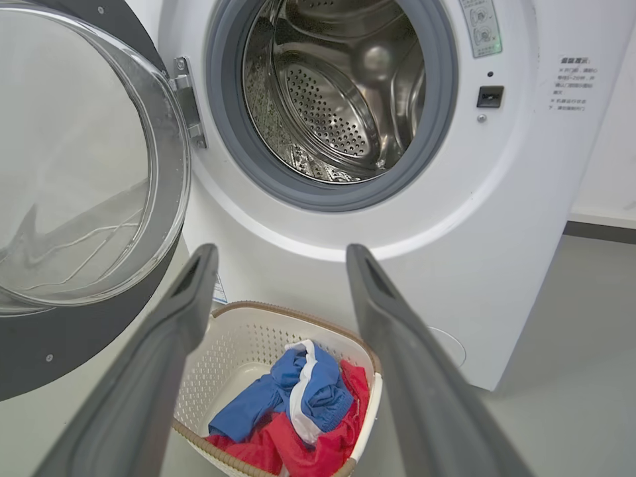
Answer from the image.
Along the camera's viewing axis, the surface at <443, 21> is 34 cm out.
Measured from the camera, the surface at <596, 394> is 59 cm away.
Of the surface at <493, 120> and the surface at <223, 194>, the one in front from the camera's view is the surface at <493, 120>.
The extra depth of the surface at <267, 385> over the surface at <529, 101> is 19 cm.
In the real scene, the surface at <267, 385> and the surface at <596, 394> are separated by 55 cm, point to point.
From the viewpoint of this photo, the surface at <247, 279> is 66 cm away.
Between the surface at <223, 194> and the surface at <529, 101>, the distance is 45 cm.
